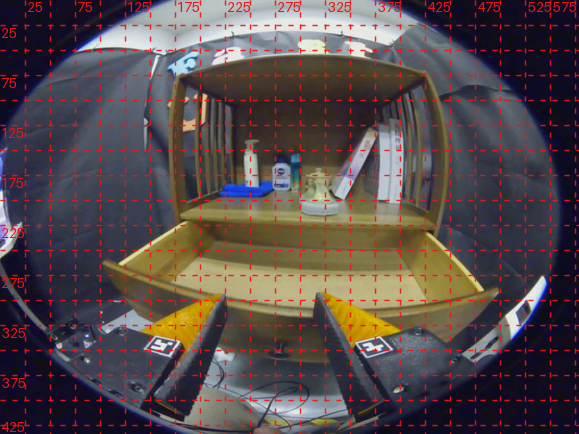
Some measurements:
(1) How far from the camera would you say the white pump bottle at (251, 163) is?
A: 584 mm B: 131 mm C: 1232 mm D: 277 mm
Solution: A
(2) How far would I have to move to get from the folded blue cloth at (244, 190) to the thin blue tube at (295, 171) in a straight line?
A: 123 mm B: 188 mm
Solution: B
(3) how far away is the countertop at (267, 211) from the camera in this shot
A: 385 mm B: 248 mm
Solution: A
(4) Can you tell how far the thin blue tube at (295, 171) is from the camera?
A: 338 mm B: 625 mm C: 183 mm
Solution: B
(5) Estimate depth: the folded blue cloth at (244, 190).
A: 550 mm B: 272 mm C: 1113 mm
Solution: A
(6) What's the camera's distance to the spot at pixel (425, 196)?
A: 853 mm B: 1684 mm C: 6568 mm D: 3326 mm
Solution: A
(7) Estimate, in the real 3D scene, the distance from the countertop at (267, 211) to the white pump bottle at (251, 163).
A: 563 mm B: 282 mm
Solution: B
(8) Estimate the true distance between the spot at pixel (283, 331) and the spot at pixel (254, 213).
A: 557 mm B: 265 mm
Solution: B
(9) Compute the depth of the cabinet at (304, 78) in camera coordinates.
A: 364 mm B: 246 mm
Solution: A
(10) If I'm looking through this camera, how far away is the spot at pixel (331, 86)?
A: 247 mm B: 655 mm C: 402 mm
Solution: C
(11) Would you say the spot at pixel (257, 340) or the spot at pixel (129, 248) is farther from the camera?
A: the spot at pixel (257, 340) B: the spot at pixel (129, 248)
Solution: B
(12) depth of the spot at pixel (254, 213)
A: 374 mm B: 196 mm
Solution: A
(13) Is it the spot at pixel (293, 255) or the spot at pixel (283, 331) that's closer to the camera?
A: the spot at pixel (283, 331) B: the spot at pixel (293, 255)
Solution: A
